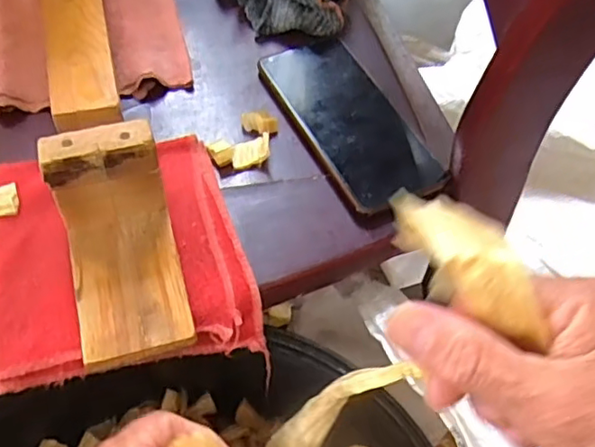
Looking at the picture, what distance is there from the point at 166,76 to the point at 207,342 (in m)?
0.22

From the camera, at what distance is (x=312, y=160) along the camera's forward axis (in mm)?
435

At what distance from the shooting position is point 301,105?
1.492 feet

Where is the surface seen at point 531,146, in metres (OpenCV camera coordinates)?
(0.150, -0.049, 0.388)

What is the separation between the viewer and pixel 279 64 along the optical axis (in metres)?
0.48

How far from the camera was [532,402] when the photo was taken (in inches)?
7.78

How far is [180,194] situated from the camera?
1.335 ft

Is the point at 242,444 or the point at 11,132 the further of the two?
the point at 242,444

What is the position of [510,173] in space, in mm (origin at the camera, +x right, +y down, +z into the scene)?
(144, -34, 409)

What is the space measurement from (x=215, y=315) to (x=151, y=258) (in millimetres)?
52

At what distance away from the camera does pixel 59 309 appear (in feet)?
1.18

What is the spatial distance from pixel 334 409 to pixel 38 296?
19.6cm

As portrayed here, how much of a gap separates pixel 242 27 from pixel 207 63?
53 mm

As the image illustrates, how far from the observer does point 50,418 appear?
44.3 centimetres

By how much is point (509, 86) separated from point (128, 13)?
1.063 ft

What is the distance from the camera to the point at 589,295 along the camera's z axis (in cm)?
20.9

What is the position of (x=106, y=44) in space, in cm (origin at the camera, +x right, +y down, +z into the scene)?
(-14.5, -13.6, 46.0)

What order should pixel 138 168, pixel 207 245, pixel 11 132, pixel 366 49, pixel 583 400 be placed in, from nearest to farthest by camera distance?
pixel 583 400 → pixel 138 168 → pixel 207 245 → pixel 11 132 → pixel 366 49

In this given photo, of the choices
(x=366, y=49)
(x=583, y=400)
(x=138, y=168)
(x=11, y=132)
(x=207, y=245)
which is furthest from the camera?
(x=366, y=49)

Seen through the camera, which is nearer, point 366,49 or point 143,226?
point 143,226

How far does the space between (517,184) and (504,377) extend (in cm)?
24.5

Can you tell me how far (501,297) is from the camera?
211 mm

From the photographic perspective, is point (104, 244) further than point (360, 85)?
No
